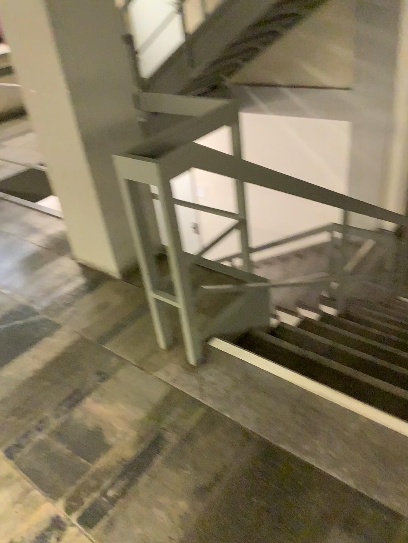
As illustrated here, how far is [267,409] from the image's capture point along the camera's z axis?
1674mm

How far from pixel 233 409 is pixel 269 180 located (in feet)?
3.25

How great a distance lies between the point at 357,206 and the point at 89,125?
1.80 metres

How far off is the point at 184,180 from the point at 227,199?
244mm

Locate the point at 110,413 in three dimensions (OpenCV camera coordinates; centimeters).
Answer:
(-36, 57, 174)

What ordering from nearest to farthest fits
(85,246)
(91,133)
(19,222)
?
(91,133) → (85,246) → (19,222)

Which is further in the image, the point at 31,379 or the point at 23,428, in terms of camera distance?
the point at 31,379

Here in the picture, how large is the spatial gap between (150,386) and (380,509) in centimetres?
92

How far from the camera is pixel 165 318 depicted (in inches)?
81.8

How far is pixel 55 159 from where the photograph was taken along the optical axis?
2.32m

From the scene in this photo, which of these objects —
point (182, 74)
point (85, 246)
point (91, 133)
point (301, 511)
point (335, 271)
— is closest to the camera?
point (301, 511)

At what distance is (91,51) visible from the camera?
2018mm

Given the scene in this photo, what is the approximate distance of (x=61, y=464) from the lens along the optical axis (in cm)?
158

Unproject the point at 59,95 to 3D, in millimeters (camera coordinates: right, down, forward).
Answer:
(-651, -773, 2049)

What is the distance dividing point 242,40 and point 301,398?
381 cm

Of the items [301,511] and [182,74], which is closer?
[301,511]

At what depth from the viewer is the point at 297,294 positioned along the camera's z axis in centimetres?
274

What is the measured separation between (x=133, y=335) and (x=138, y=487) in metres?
0.76

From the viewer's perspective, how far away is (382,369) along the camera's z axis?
2.15 m

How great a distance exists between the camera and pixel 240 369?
187 cm

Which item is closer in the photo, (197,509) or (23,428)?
(197,509)

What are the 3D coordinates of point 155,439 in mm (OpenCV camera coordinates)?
(-172, 623, 1620)

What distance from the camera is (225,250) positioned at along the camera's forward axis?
250 centimetres
